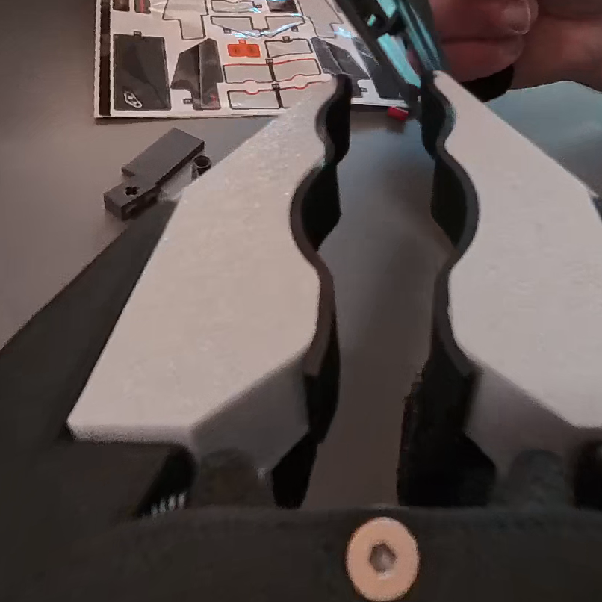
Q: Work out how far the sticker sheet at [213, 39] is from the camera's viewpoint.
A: 299 millimeters
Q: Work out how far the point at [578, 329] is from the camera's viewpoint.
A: 72 millimeters
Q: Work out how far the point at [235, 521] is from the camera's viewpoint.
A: 59 millimeters
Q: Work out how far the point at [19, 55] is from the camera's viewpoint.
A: 280 millimeters
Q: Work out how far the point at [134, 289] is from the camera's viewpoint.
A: 85 millimeters
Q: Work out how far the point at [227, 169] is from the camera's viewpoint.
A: 101 millimeters
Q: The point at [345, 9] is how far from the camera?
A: 119 millimeters
